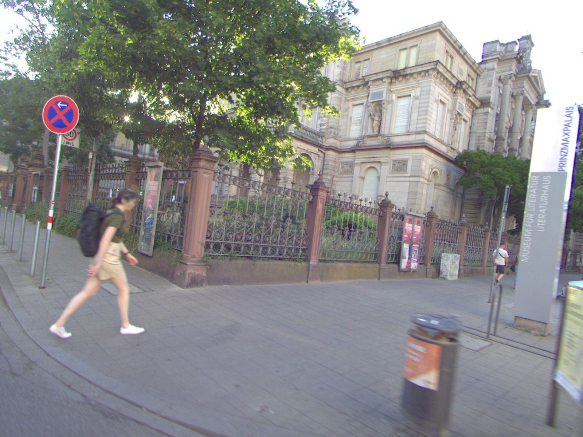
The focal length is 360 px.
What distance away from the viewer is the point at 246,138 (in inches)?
337

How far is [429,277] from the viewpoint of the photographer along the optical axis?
13.8 meters

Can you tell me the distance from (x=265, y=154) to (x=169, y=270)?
14.7ft

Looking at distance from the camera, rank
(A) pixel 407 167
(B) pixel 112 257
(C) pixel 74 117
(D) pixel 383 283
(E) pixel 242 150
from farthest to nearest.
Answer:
(A) pixel 407 167
(D) pixel 383 283
(E) pixel 242 150
(C) pixel 74 117
(B) pixel 112 257

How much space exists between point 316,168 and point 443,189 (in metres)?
10.2

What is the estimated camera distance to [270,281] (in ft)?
26.4

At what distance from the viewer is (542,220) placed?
23.4 feet

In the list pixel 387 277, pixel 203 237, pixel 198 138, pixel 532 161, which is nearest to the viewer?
pixel 203 237

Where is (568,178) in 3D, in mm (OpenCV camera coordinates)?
(5203, -716, 6930)

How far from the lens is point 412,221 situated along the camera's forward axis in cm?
1273

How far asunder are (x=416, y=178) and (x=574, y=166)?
1914 cm

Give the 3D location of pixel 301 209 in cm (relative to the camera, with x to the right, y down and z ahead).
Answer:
(29, -24, 1047)

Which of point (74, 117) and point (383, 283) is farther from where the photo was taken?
point (383, 283)

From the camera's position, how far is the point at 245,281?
759cm

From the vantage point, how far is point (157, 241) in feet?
25.6

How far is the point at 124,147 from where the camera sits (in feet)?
173

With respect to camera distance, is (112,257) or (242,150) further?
(242,150)

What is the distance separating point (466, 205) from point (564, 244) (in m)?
26.4

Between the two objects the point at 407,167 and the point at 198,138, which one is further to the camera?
the point at 407,167

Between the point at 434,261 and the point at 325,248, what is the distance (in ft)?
26.3

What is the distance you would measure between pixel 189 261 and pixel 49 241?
6615 mm

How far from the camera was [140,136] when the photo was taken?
10.1 m

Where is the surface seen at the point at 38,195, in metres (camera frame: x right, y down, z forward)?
(-11.73, -1.05, 16.40)
